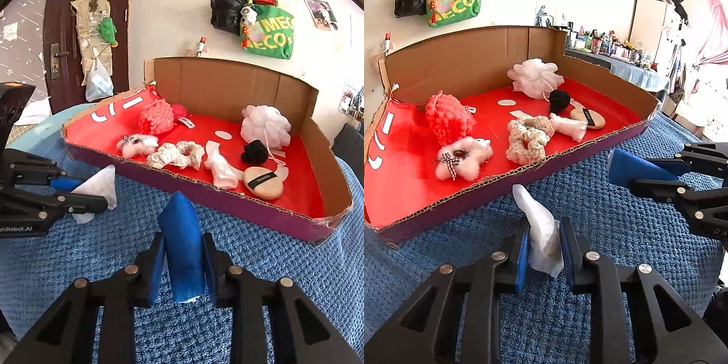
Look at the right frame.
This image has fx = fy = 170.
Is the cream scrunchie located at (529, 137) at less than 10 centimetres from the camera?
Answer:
no
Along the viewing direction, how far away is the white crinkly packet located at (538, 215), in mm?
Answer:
The depth is 112 millimetres.
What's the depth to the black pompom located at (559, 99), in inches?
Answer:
Close to 9.4 inches.
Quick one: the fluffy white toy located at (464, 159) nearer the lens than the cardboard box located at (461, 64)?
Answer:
yes
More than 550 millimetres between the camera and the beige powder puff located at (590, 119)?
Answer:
no
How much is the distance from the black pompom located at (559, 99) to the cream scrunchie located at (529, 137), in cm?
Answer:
About 12.2 centimetres, straight-line.
